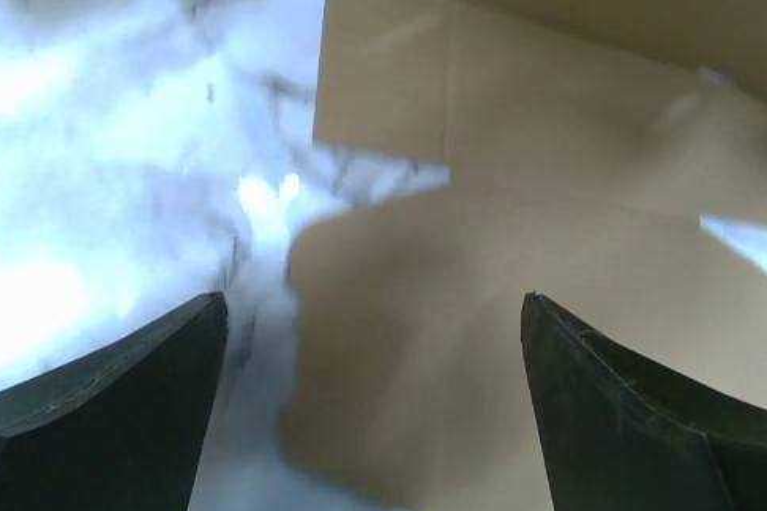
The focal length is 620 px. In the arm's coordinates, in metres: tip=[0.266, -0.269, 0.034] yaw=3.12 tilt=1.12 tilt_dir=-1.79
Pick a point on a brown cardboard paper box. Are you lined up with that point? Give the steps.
Brown cardboard paper box: at (587, 150)
Going straight down, the gripper lands at: (345, 316)
Offset right in the image ≈ 0.083 m
Offset up in the image ≈ 0.057 m
Image right, in the arm's axes = (cos(yaw), sin(yaw)) = (cos(3.12), sin(3.12)) = (-1.000, 0.022)
Image up, in the arm's axes = (-sin(yaw), cos(yaw)) = (-0.022, -1.000)
Move = offset right × image right + offset up × image up = 0.083 × (-1.000, 0.022) + 0.057 × (-0.022, -1.000) = (-0.084, -0.055) m
New position = tip + move = (0.266, -0.269) + (-0.084, -0.055) = (0.182, -0.324) m
Distance to move = √((-0.084)² + (-0.055)²) = 0.100 m
Lined up (within 0.02 m)? 0.100 ≥ 0.02, so no
